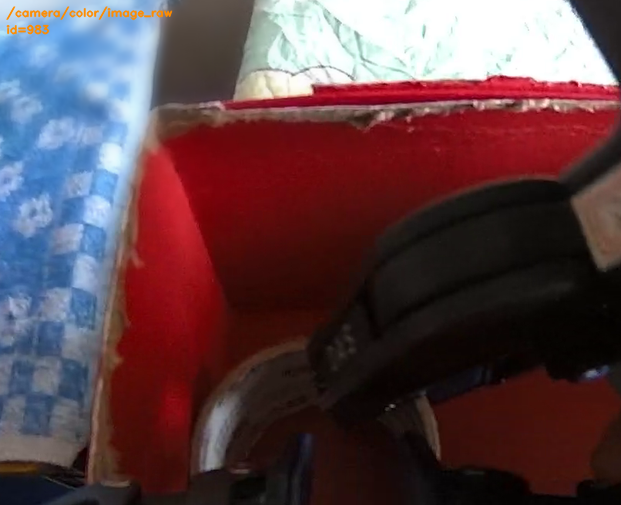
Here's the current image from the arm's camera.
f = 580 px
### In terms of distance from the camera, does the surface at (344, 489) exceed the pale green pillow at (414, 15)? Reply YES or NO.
NO

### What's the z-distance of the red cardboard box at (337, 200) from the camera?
The camera is 0.195m from the red cardboard box at (337, 200).

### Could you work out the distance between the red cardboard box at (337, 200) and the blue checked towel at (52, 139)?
About 0.273m apart.

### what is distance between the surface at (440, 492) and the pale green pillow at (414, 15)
It's about 0.381m.

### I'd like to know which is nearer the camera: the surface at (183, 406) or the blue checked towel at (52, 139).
The surface at (183, 406) is closest.

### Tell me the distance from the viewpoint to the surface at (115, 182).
I'd say 0.351m.

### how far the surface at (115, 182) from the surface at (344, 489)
Around 0.239m.

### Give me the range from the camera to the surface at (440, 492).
It's about 0.093m away.

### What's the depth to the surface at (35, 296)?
Around 0.303m.

